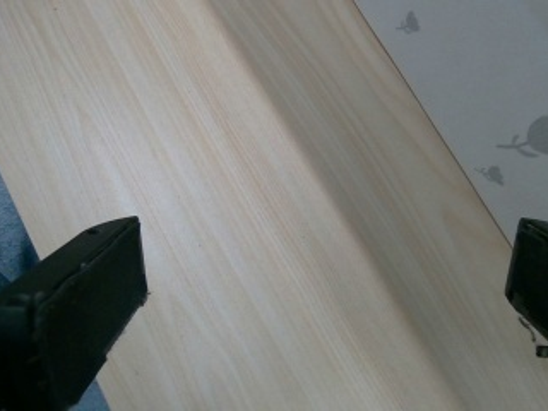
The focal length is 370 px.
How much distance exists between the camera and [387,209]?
0.234 meters

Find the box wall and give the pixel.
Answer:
(528, 103)

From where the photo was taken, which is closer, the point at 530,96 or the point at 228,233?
the point at 530,96

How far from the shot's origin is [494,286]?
22.2cm

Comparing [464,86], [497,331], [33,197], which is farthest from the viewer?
[33,197]

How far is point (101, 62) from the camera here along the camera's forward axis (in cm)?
26.5

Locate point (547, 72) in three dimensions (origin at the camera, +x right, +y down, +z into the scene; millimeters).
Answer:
(106, -52, 139)

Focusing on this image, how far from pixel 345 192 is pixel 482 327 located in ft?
0.383

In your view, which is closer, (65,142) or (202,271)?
(202,271)

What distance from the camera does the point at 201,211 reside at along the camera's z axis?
24.3 centimetres

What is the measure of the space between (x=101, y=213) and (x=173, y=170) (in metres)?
0.054

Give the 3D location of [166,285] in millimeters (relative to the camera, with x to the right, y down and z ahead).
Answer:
(-67, 50, 238)

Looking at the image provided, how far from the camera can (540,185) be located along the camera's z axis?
0.172 metres

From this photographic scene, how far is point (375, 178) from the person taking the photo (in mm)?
238

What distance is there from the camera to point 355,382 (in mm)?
220

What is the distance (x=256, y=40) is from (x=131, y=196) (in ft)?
0.448

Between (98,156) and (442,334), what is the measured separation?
0.249 m

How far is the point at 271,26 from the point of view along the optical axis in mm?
260
